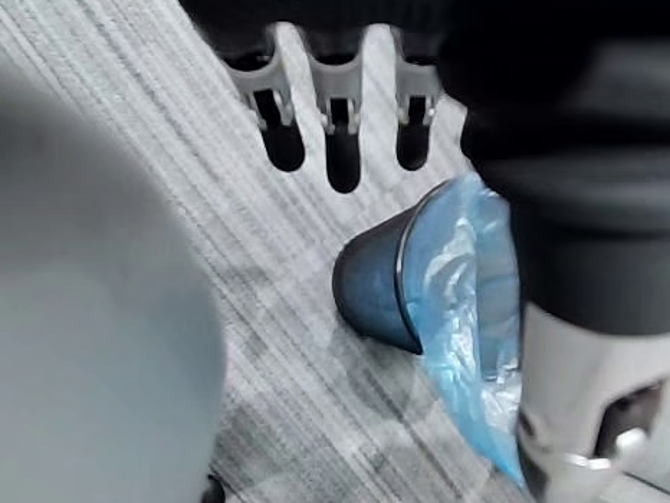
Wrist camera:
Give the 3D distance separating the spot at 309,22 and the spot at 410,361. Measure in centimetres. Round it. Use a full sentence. The real-world distance between the spot at 309,22 and the spot at 410,361 is approximately 64 centimetres.
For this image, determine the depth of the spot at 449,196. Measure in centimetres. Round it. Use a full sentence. The camera sees the spot at 449,196 at a depth of 40 centimetres.
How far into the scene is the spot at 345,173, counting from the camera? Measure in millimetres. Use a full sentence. Seen from the camera, the spot at 345,173 lies at a depth of 172 millimetres.
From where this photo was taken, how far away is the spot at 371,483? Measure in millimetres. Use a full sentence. The spot at 371,483 appears at a camera distance of 623 millimetres.
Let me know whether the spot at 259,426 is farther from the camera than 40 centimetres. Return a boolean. true
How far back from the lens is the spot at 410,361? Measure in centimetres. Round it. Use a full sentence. Along the camera's viewing axis, the spot at 410,361 is 66 centimetres out.
